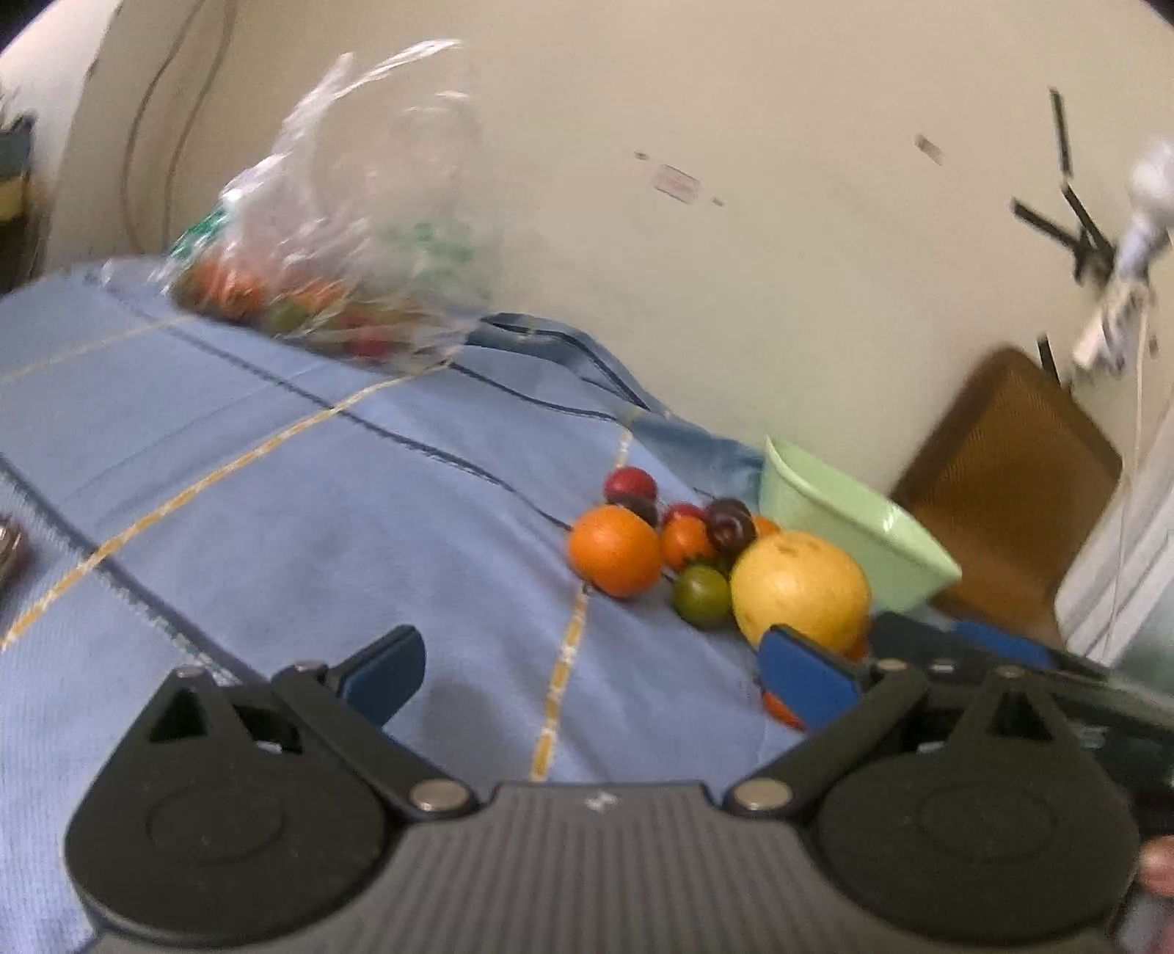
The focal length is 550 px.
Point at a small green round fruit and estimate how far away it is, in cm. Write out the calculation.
Position in the image: (701, 594)
Opposite edges: (697, 565), (704, 629)
Size in the image = √((704 − 697)² + (629 − 565)²) = 64 px
Actual size ≈ 2.9 cm
Distance from the camera = focal length × actual size ÷ size in the image = 550 × 2.9 ÷ 64 = 24.9 cm
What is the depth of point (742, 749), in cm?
18.2
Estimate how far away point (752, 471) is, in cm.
50.0
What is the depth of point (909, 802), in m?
0.052
